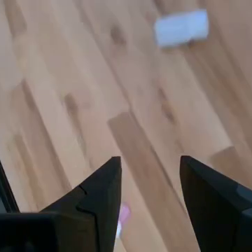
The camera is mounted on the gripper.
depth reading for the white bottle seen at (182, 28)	270 millimetres.
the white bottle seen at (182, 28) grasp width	36 millimetres.
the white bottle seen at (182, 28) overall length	64 millimetres.
